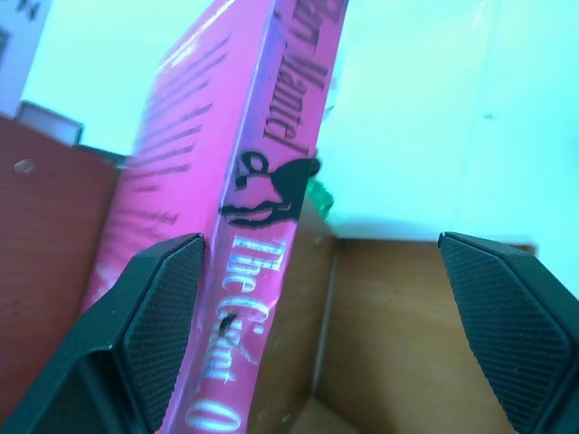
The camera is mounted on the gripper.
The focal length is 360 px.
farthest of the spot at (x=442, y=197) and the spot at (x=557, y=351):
the spot at (x=442, y=197)
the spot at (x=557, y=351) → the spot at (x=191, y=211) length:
101 millimeters
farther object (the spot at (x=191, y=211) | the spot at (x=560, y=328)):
the spot at (x=191, y=211)
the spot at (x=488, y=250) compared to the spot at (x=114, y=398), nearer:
the spot at (x=114, y=398)
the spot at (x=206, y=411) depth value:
104 millimeters
